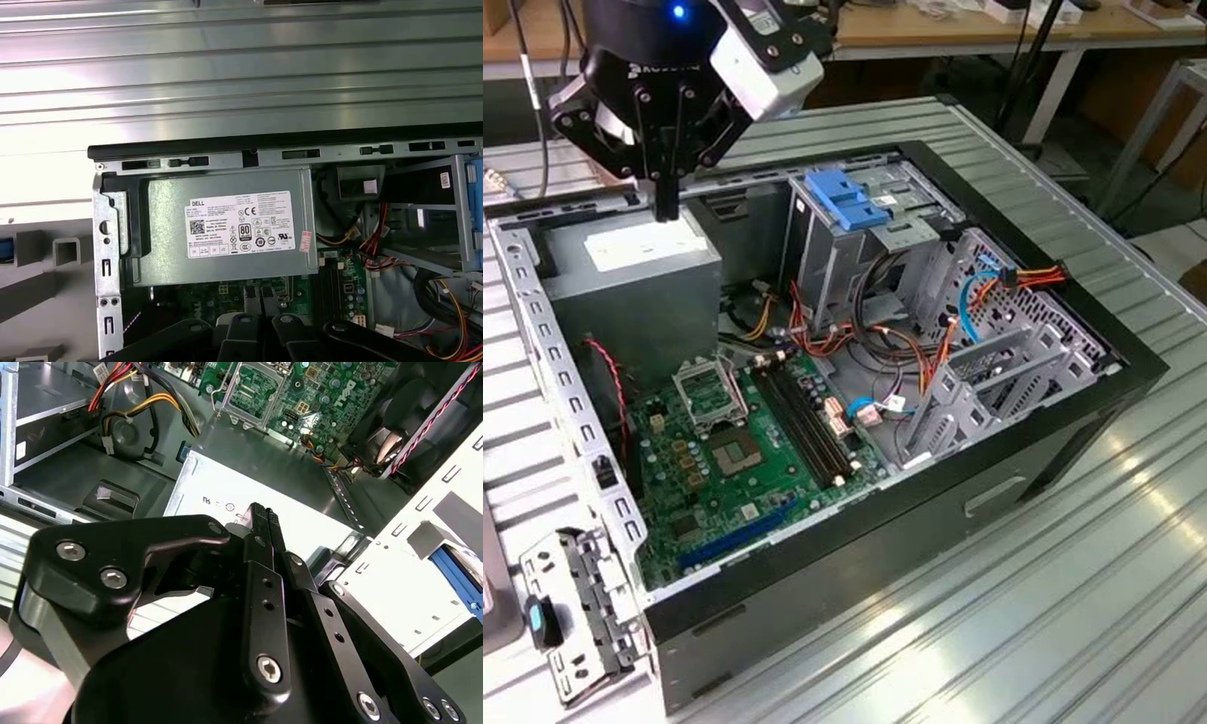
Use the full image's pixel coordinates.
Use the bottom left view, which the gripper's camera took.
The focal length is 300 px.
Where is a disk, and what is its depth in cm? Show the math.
Position in the image: (460, 577)
Opposite edges: (455, 589), (472, 576)
Size in pixels = √((472 - 455)² + (589 - 576)²) = 21 px
Real size ≈ 2.1 cm
Depth = focal length × real size / size in pixels = 300 × 2.1 / 21 = 30.0 cm
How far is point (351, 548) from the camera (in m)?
0.225
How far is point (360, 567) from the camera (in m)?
0.218
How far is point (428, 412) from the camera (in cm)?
18.9
